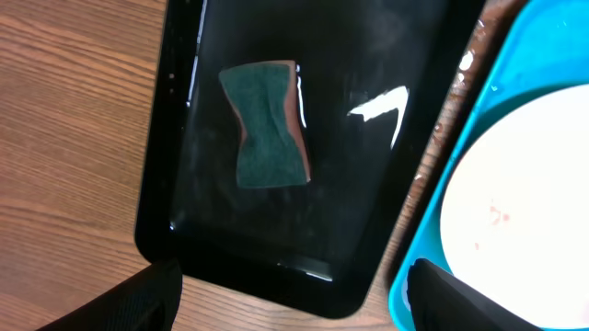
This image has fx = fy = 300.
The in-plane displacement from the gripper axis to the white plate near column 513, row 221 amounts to 17 centimeters to the right and 7 centimeters down.
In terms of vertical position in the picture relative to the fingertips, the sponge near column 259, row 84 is further up.
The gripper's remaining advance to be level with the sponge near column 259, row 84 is 14 centimeters.
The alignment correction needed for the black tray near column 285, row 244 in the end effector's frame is 1 centimeter to the left and 11 centimeters down.
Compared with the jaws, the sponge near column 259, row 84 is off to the left.
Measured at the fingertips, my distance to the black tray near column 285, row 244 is 17 centimeters.
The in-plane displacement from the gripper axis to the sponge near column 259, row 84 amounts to 2 centimeters to the left and 3 centimeters up.
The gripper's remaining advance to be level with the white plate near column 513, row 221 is 12 centimeters.
